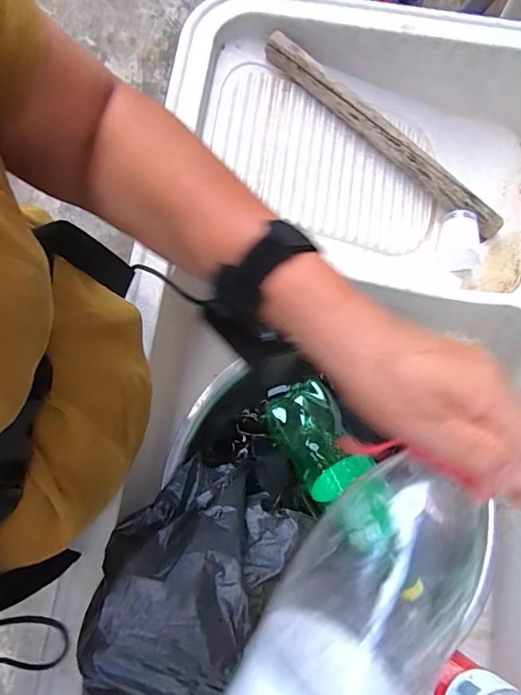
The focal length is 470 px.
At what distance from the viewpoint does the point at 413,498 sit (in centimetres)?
26.1

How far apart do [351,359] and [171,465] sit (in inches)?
15.71

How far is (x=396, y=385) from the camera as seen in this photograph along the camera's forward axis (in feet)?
0.72

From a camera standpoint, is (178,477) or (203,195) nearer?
(203,195)

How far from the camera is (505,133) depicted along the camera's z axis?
0.72m

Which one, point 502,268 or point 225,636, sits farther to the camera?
point 502,268

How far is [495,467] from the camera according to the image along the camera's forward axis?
0.22 meters

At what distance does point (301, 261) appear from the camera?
0.25 meters

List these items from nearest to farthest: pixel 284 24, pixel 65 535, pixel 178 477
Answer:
pixel 65 535
pixel 178 477
pixel 284 24

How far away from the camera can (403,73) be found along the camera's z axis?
2.220 ft

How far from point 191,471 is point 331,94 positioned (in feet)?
1.74

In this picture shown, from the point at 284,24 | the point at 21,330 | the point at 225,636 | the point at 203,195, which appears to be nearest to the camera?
the point at 21,330

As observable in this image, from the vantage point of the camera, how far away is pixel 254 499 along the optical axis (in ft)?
1.72

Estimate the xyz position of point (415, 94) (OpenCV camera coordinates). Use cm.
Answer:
(23.7, -38.6, 71.9)

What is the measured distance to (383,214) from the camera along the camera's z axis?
0.69 metres

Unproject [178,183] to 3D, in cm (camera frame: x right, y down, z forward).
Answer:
(-4.6, -9.1, 26.2)

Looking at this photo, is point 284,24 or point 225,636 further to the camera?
point 284,24

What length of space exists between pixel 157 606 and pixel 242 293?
0.29m

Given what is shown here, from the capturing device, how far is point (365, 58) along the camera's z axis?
2.169 ft

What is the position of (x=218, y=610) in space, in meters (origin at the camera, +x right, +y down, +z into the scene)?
(-0.036, 0.227, 0.408)

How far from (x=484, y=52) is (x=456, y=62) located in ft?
0.12

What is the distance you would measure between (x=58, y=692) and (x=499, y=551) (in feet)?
1.69

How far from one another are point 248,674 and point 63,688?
12.81 inches
